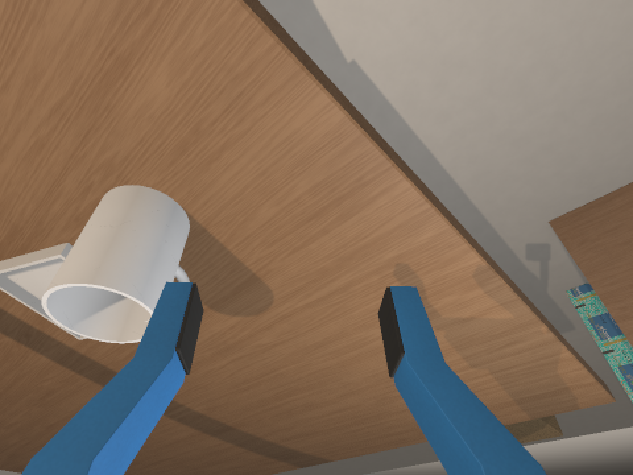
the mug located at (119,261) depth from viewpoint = 235 mm.
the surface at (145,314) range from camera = 284 mm.
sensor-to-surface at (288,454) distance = 868 mm.
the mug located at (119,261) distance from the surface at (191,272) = 134 mm.
